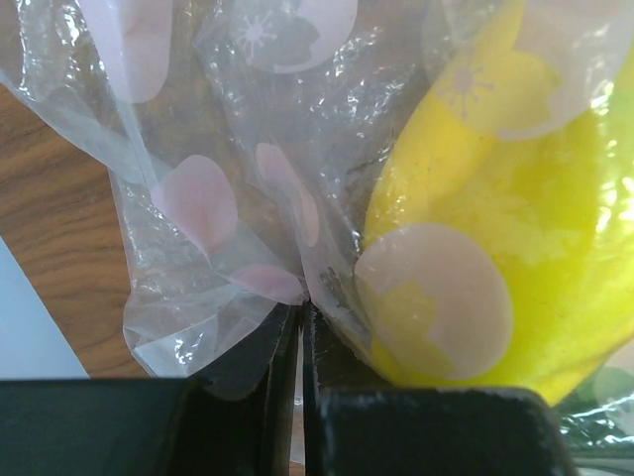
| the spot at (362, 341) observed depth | 9.7 cm |
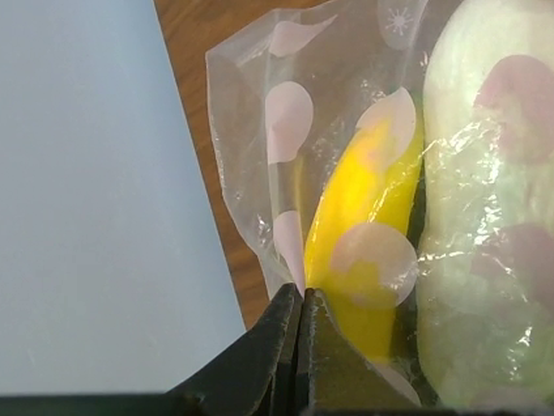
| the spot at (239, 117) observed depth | 22.8 cm |
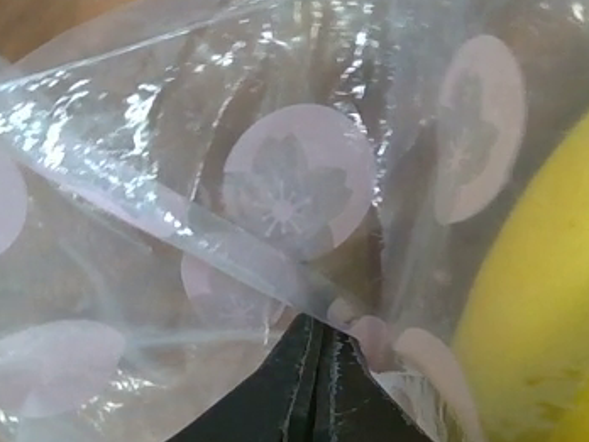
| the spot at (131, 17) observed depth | 12.0 cm |
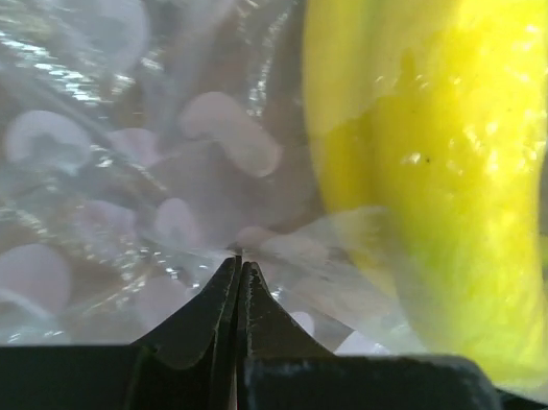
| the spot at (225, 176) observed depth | 13.9 cm |
